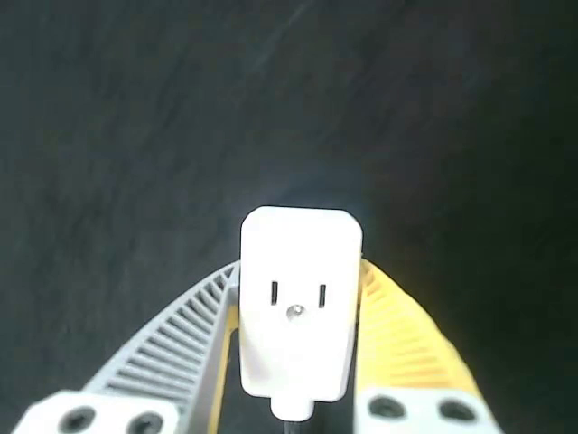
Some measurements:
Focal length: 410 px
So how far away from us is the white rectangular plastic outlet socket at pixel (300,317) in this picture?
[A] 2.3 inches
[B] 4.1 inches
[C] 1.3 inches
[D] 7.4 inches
[B] 4.1 inches
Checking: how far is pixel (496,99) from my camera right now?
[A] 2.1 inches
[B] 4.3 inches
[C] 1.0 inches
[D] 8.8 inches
[B] 4.3 inches
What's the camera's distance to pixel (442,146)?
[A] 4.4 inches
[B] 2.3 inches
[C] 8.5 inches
[A] 4.4 inches
